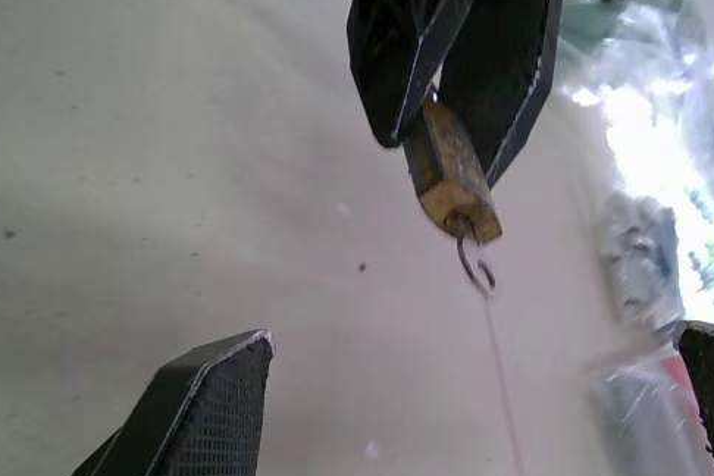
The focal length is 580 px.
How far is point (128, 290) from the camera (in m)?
0.153
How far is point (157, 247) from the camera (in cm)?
16.5
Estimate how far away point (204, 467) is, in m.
0.070
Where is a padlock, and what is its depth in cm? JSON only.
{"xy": [448, 166], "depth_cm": 10.8}
